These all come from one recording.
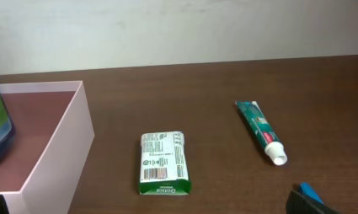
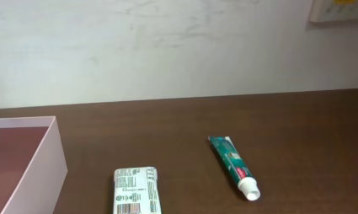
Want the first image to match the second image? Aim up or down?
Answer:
Up.
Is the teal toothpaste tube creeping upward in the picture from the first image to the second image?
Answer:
No.
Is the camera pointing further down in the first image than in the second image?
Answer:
Yes.
